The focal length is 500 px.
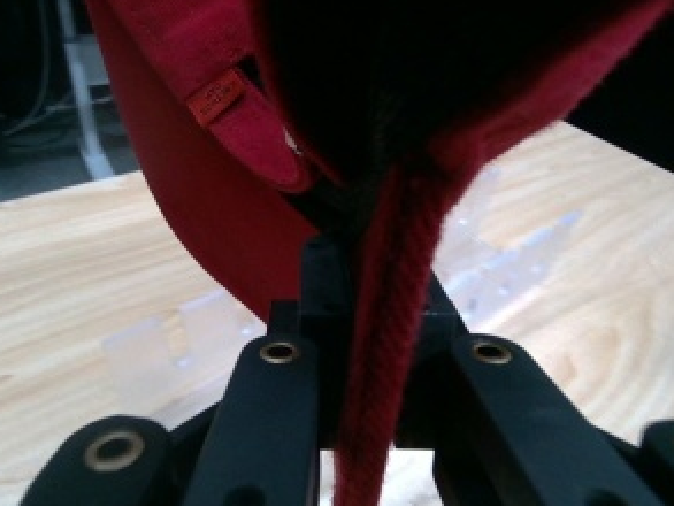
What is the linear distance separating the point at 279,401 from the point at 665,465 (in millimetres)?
45

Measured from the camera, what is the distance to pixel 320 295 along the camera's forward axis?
0.09 meters

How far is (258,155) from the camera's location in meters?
0.15

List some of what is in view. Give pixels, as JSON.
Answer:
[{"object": "red cloth", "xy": [198, 189]}]

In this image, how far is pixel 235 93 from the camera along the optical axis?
153 mm

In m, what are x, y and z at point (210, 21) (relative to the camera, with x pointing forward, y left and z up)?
(0.148, 0.038, 0.070)

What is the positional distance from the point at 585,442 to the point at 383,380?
2.6 centimetres

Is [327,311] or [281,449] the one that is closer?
[281,449]

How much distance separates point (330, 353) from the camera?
82 mm

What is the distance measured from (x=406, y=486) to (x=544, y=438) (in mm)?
314

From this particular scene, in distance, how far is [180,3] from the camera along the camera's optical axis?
0.14m

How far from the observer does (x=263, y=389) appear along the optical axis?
6.6cm

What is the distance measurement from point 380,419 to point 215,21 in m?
0.13

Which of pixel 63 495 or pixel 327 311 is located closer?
pixel 63 495

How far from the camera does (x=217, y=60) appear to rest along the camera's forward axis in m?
0.15

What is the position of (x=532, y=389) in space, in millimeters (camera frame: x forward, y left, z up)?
(69, -26, -18)

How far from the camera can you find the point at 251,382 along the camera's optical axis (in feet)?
0.22
